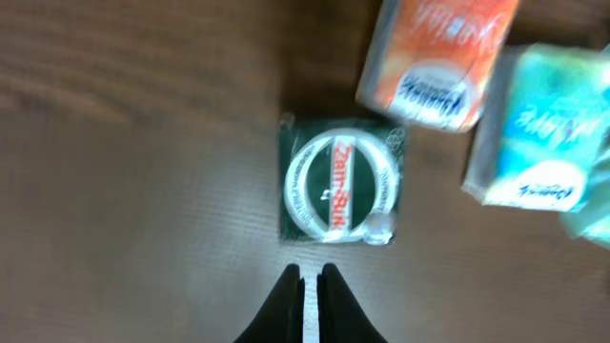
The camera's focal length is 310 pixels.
Would shoving the orange packet at (439, 37) rightward bring it closer to the middle of the picture?
No.
Suppose a detector swapped the horizontal pixel positions of the orange packet at (439, 37) and the teal pack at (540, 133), with x growing rightward. Would the x-value it gives the orange packet at (439, 37) be too large or too small?
Too large.
Which side edge of the frame is the teal pack closest to: right or left?
Right.
If pixels are streamed from the bottom row upward, does the teal pack arrive before the orange packet at (439, 37)?
Yes.
